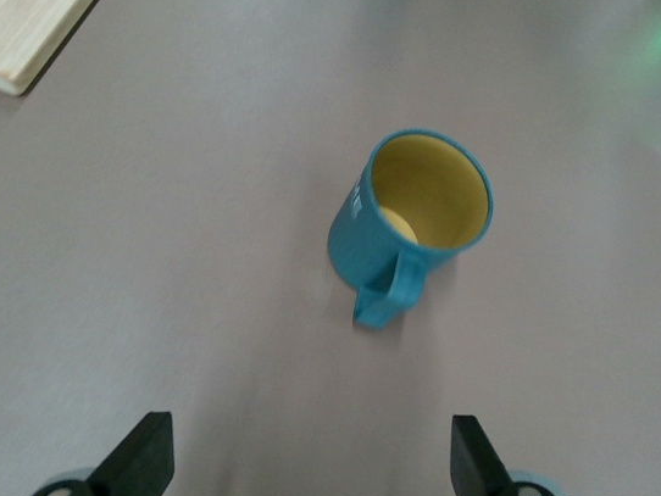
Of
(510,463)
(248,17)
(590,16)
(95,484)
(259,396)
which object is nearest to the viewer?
(95,484)

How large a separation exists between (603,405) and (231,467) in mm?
276

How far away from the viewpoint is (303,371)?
0.983ft

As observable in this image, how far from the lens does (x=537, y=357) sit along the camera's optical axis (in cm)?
35.1

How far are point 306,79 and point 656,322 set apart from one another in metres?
0.366

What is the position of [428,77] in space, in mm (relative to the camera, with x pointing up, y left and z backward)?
(160, -92, -438)

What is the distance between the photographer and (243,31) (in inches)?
15.56

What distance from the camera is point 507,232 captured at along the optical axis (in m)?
0.391

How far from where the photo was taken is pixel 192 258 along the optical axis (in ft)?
1.010

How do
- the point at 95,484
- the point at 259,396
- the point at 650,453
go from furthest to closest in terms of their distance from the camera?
the point at 650,453 → the point at 259,396 → the point at 95,484

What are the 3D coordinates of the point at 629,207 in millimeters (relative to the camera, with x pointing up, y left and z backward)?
(39, -290, -447)

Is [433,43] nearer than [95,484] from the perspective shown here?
No

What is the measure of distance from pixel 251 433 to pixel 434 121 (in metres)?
0.297

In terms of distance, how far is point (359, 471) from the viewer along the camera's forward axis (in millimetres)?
285

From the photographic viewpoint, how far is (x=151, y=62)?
1.171ft

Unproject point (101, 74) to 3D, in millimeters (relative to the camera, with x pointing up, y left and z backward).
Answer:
(125, 164, -341)

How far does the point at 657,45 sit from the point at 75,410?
73.0 cm

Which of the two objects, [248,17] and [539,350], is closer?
[539,350]

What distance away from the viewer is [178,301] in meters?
0.295

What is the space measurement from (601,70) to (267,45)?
386 mm

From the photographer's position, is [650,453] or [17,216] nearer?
[17,216]

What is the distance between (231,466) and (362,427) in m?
0.082

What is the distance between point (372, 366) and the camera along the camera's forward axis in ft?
1.028
